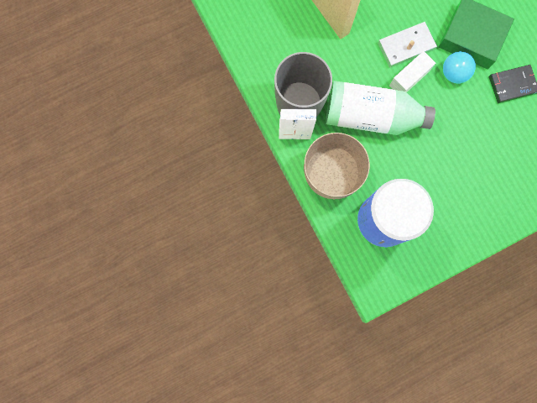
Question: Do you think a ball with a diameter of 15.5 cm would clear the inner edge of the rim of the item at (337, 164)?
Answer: No

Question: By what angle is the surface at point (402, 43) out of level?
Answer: 1 degree

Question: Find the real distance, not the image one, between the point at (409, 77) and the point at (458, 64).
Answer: 6.8 cm

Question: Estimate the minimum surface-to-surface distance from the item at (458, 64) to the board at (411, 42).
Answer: 2.4 cm

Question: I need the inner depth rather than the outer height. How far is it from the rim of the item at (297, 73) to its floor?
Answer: 9.0 cm

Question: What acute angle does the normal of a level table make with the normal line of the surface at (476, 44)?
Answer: 0 degrees

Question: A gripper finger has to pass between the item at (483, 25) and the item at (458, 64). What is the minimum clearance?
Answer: 0.5 cm

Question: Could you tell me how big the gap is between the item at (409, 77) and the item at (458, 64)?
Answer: 1.4 cm

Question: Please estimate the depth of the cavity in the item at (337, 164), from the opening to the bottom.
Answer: 5.0 cm

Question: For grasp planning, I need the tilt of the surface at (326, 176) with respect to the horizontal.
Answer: 0 degrees

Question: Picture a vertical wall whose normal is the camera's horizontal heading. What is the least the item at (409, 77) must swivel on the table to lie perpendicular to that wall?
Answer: 45 degrees

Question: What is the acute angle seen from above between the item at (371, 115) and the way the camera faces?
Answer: 83 degrees

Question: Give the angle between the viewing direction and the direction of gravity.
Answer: 9 degrees

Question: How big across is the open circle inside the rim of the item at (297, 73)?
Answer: 6.8 cm

